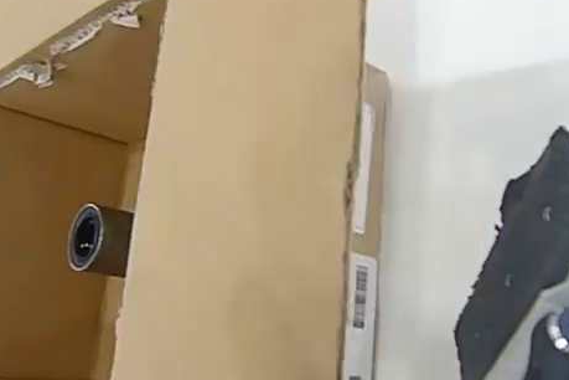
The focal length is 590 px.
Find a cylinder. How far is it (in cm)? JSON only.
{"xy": [89, 240], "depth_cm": 45.4}
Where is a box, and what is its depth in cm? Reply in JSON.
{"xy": [259, 129], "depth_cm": 17.5}
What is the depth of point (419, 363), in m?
0.296
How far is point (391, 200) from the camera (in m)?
0.337
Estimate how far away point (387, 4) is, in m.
0.379
